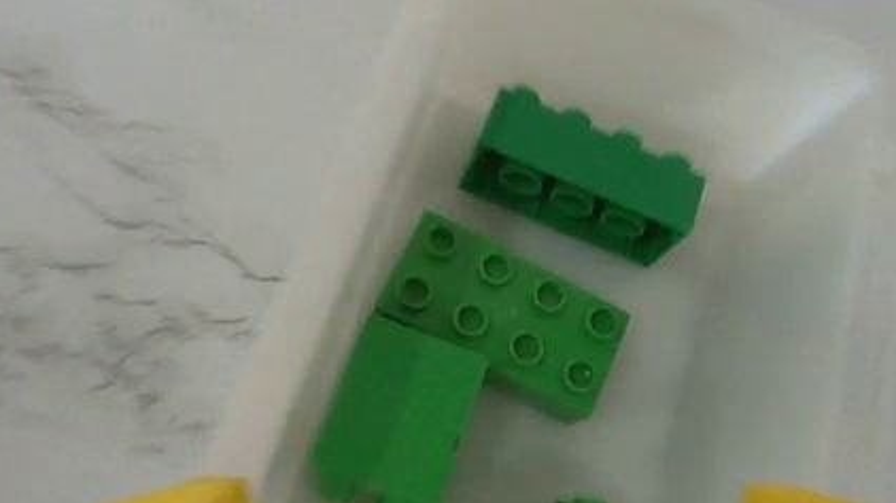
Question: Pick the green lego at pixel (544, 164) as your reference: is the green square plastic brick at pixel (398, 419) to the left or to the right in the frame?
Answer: left

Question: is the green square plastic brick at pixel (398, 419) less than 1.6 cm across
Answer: No

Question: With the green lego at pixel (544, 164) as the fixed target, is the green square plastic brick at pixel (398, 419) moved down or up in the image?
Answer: up

